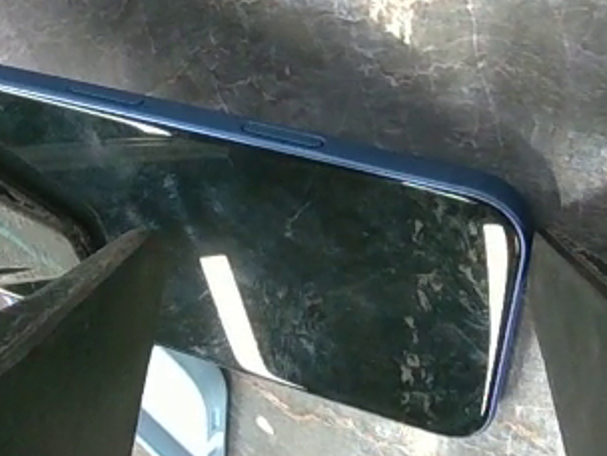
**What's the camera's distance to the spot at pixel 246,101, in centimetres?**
About 19.5 cm

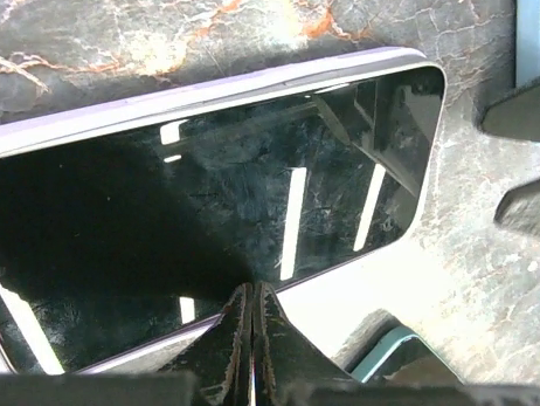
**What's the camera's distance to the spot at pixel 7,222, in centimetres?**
About 10.1 cm

